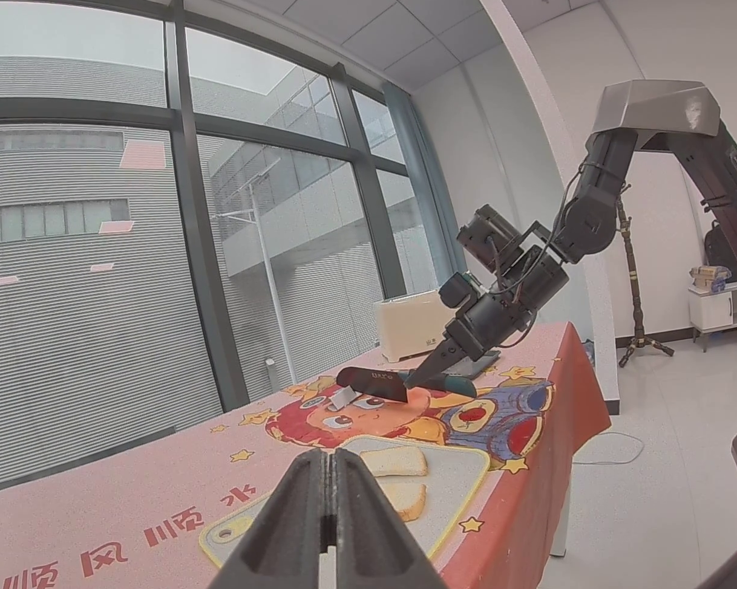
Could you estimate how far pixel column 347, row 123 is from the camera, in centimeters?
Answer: 239.8
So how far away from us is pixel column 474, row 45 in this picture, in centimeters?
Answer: 244.0
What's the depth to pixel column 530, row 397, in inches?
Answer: 17.1
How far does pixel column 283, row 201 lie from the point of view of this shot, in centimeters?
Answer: 178.4
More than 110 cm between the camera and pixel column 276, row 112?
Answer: Yep
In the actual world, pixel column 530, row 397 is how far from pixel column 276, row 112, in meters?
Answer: 2.194
